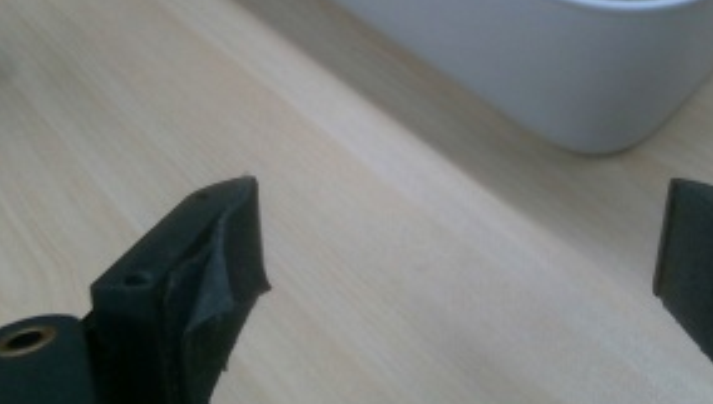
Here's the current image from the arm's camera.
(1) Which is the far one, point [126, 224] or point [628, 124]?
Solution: point [126, 224]
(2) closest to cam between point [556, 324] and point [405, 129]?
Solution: point [556, 324]
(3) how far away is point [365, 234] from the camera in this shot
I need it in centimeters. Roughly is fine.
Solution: 20 cm
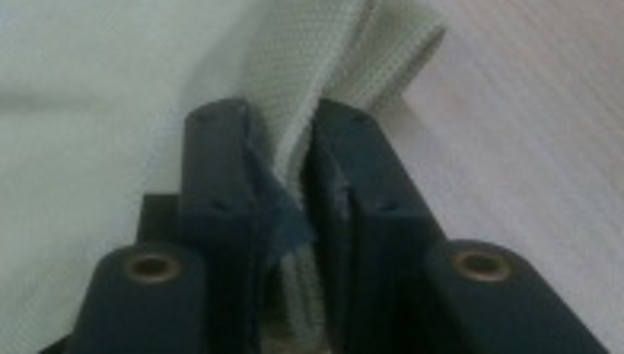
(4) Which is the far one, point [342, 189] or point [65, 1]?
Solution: point [65, 1]
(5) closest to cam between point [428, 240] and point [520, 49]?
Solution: point [428, 240]
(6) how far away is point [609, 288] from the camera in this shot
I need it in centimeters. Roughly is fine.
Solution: 13 cm
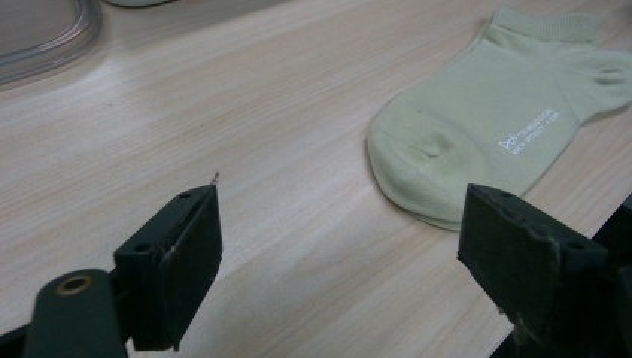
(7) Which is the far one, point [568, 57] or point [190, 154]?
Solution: point [568, 57]
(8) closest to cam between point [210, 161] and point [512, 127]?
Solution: point [210, 161]
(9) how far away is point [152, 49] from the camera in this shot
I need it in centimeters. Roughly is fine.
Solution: 18 cm
